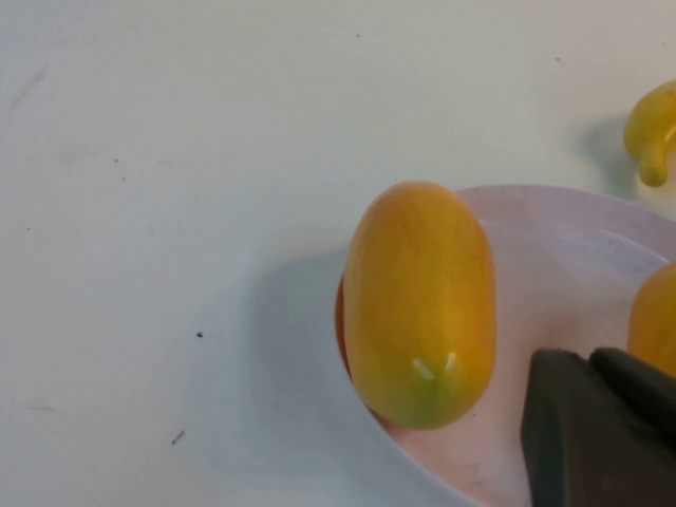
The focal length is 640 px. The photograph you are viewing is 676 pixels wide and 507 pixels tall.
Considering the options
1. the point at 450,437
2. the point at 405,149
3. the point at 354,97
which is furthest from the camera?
the point at 354,97

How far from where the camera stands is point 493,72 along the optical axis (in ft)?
1.521

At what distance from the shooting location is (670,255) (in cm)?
30.3

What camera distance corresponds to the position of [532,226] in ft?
1.063

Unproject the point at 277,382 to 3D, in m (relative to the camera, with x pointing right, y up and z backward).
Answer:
(-0.023, -0.049, -0.261)

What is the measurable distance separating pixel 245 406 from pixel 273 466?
0.029 m

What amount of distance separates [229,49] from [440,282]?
35.4 cm

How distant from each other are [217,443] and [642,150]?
272 mm

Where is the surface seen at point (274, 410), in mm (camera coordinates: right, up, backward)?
(-24, -58, -251)

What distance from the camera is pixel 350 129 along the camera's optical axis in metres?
0.407

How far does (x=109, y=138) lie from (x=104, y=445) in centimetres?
21.9

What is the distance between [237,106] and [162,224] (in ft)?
0.414

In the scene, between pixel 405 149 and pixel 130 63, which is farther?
pixel 130 63

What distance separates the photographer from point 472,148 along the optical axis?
38.9cm

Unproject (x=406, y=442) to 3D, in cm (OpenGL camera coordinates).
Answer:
(2.7, -6.7, -23.7)

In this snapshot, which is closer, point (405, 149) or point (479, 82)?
point (405, 149)

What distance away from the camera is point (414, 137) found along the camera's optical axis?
0.399 m

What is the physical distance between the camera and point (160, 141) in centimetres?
39.5

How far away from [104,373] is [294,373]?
0.258ft

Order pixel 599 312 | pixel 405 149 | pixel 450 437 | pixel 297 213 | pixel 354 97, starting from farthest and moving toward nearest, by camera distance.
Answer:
pixel 354 97 → pixel 405 149 → pixel 297 213 → pixel 599 312 → pixel 450 437

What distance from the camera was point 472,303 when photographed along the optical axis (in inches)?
7.83

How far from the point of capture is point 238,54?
1.585ft

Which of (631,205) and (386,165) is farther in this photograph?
(386,165)
